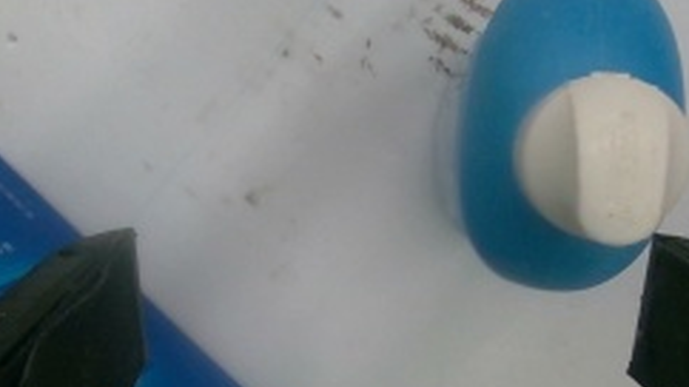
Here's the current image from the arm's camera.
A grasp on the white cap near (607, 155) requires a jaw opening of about 3 centimetres.
